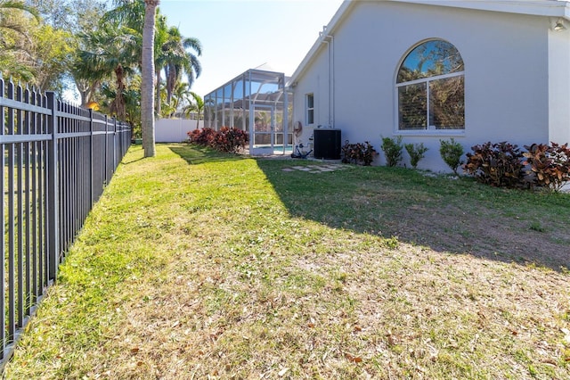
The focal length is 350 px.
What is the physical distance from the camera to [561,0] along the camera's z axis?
6000mm

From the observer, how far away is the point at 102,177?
6.60 metres

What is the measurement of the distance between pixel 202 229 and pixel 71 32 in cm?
2980

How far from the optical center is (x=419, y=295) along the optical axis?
2639 millimetres

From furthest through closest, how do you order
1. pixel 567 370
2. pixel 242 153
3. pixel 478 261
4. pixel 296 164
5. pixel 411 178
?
pixel 242 153, pixel 296 164, pixel 411 178, pixel 478 261, pixel 567 370

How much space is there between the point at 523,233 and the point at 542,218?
95cm

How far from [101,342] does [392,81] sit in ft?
31.6

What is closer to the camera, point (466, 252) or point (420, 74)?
point (466, 252)

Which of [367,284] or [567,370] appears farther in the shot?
[367,284]

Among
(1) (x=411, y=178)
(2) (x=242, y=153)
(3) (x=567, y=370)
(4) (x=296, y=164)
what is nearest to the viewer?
(3) (x=567, y=370)

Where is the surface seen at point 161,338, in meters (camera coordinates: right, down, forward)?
(-0.77, 0.93, 2.18)

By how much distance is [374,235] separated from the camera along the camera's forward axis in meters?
3.95

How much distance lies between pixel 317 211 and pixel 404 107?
6176 millimetres

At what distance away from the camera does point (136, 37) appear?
2047cm

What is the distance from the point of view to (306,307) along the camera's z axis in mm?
2504

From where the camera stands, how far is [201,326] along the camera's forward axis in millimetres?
2303

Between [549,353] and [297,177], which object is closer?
[549,353]

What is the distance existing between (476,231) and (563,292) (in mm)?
1499

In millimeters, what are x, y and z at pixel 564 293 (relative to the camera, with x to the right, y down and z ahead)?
(2150, 792, 2668)

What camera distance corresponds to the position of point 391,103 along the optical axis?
9.91 meters

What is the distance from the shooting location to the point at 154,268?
3121 mm

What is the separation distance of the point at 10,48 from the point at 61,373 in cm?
2430

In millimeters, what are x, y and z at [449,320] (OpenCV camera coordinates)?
(1100, 874, 2320)
